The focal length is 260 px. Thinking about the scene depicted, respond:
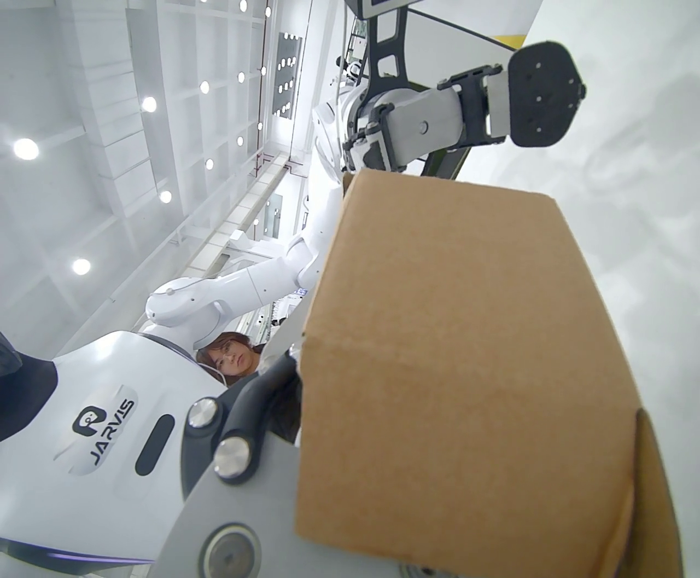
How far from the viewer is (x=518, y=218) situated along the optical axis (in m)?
0.09

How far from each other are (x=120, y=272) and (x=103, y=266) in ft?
1.01

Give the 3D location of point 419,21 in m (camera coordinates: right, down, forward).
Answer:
(0.340, -1.135, 1.103)

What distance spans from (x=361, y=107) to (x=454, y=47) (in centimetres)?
130.3

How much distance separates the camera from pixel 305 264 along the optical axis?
54.2 cm

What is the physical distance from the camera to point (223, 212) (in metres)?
6.19

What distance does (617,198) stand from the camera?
21.2 centimetres

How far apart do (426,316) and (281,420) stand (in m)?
0.05

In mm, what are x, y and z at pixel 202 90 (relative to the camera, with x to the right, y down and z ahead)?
(-2632, -3382, 4636)

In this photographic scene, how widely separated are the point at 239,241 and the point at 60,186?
304.3 cm

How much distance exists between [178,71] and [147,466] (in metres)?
5.83

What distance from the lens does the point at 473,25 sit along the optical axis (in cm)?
175.5

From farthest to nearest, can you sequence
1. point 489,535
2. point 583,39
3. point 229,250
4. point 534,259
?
1. point 229,250
2. point 583,39
3. point 534,259
4. point 489,535

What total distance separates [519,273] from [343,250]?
50 mm

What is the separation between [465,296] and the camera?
0.07 meters

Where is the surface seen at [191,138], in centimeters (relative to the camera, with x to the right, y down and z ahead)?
(-291.4, -256.2, 482.4)

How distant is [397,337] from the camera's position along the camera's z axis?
0.189 feet

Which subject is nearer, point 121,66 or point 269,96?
point 121,66

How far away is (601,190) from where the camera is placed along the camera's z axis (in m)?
0.23

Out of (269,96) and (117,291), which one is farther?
(269,96)

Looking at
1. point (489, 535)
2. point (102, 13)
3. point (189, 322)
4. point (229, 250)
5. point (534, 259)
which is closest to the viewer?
point (489, 535)

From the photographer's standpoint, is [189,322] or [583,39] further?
[189,322]

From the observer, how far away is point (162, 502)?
27.9 cm
